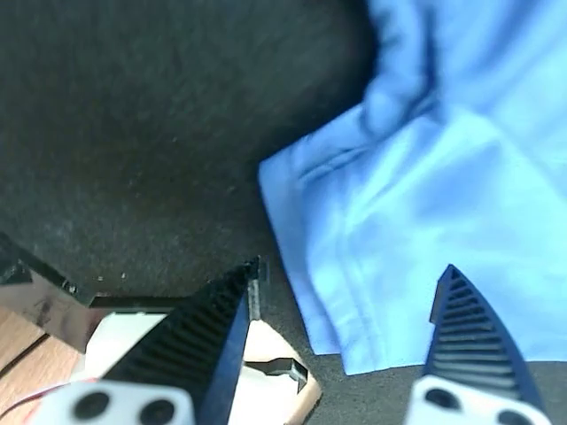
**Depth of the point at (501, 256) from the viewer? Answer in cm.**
About 14.0 centimeters.

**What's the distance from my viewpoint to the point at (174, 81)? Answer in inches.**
Roughly 4.7 inches.

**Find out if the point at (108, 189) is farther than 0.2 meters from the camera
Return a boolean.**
false

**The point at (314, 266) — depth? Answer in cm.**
Roughly 14.6 centimeters.

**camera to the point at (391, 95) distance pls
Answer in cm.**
11.2 centimeters, roughly.

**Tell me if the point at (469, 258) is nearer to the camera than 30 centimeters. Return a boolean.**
true

